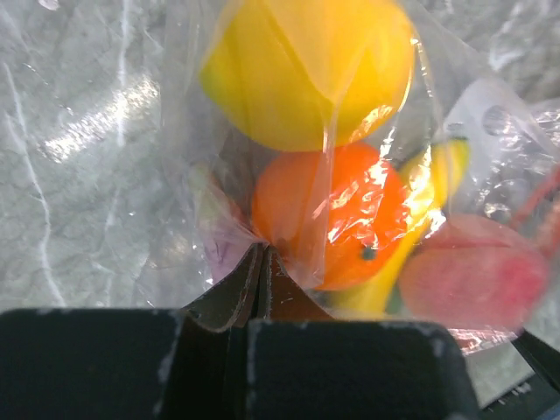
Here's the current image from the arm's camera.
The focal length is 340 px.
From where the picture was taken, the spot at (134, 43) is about 16.1cm away.
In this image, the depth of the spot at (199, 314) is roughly 7.5cm.
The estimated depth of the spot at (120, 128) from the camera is 17.1cm.
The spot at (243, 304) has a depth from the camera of 8.3cm.
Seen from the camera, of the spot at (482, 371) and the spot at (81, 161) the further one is the spot at (482, 371).
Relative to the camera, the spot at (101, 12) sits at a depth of 15.4cm.
